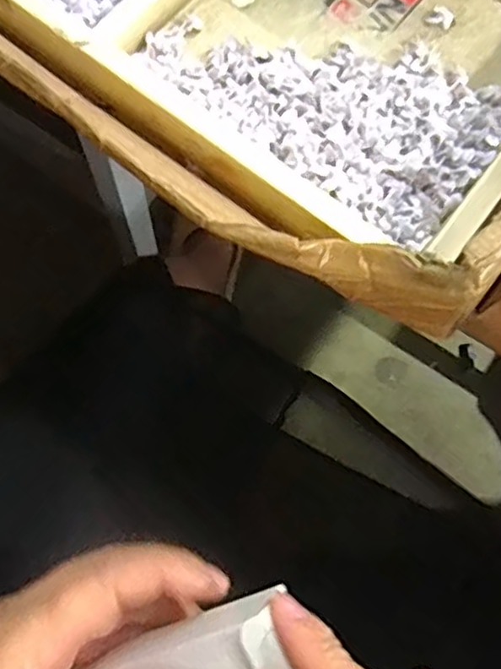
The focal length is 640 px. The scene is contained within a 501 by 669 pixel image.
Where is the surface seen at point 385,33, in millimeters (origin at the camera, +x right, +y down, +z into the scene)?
(59, -133, 279)

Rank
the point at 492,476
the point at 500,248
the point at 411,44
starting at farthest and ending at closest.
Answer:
1. the point at 492,476
2. the point at 411,44
3. the point at 500,248

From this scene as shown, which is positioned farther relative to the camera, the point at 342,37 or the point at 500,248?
the point at 342,37

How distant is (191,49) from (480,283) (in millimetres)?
152

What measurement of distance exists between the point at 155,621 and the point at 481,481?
806mm

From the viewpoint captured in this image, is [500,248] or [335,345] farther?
[335,345]

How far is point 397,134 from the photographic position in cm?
25.7

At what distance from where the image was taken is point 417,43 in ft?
0.899

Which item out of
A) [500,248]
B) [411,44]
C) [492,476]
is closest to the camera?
[500,248]

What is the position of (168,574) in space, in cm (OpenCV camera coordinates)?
(-3.1, 8.7, 24.2)

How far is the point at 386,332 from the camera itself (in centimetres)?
102.9

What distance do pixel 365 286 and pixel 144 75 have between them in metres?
0.122

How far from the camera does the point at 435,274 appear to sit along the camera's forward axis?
21.7cm

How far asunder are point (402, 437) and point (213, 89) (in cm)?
83.0

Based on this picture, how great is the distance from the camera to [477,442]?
0.993 m

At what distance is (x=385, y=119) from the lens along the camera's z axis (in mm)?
258

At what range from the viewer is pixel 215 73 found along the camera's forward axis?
26.1 cm

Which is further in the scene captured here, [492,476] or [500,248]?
[492,476]

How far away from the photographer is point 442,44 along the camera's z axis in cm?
27.7

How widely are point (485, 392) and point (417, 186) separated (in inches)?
32.22

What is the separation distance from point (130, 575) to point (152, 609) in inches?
1.64

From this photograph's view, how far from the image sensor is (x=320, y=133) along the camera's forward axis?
0.255 m

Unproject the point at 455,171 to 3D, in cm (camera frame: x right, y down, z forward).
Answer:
(7.9, -6.4, 25.3)
